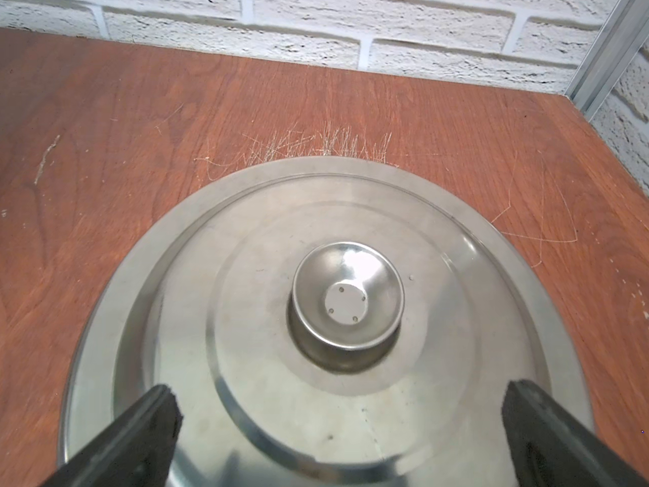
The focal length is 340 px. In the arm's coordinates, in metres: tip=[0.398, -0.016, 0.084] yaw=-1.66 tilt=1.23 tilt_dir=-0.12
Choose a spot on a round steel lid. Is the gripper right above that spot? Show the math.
Round steel lid: pixel (342, 415)
Where the gripper would land: (334, 448)
Gap right in the picture ≈ 0.003 m
Gap up in the picture ≈ 0.011 m
Picture right, in the arm's axes = (cos(yaw), sin(yaw)) = (cos(-1.66), sin(-1.66)) = (-0.089, -0.996)
Picture up, in the arm's axes = (-sin(yaw), cos(yaw)) = (0.996, -0.089)
Move = gap right · picture right + gap up · picture up = 0.003 · (-0.089, -0.996) + 0.011 · (0.996, -0.089) = (0.011, -0.004) m
New position = tip + move = (0.398, -0.016) + (0.011, -0.004) = (0.409, -0.020) m
Length of the move = √(0.011² + (-0.004)²) = 0.012 m
Lined up (within 0.02 m)? 0.012 < 0.02, so yes
